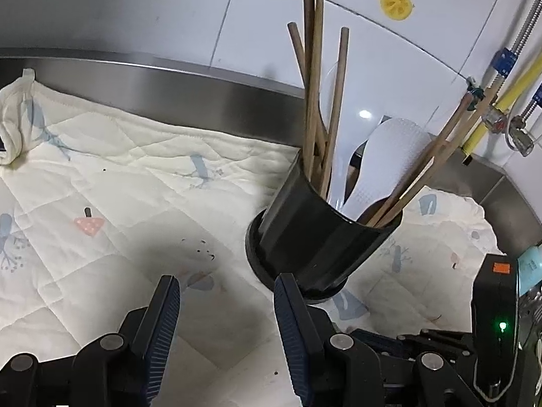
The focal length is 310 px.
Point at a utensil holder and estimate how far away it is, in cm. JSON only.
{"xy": [300, 236], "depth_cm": 23.5}
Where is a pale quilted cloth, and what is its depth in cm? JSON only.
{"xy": [41, 277], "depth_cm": 21.8}
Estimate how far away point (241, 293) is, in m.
0.267
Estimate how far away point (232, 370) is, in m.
0.216
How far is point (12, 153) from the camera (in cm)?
26.0
